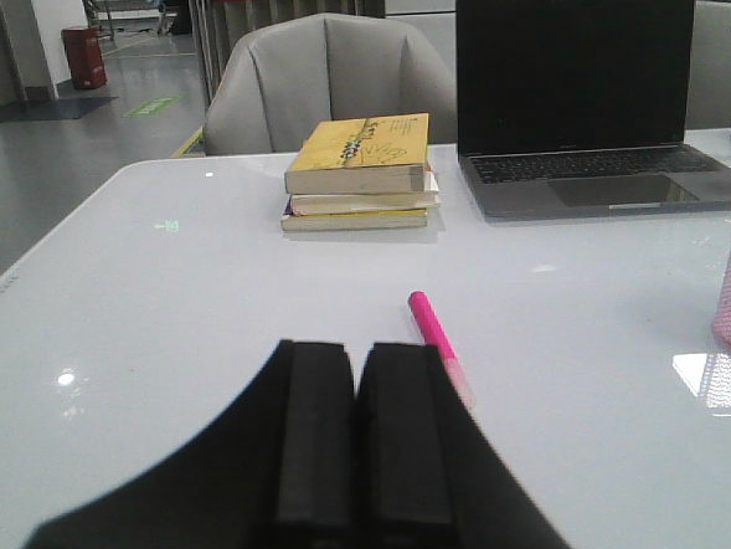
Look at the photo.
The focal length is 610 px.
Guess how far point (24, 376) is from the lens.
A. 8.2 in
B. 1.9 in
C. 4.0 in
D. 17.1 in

D

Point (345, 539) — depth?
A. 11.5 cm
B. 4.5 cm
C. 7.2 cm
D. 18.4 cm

C

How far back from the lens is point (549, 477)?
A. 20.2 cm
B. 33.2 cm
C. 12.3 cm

B

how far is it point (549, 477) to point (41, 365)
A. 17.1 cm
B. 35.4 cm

B

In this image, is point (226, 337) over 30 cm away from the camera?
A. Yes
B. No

A

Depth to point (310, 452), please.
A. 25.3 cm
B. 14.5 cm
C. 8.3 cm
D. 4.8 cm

C

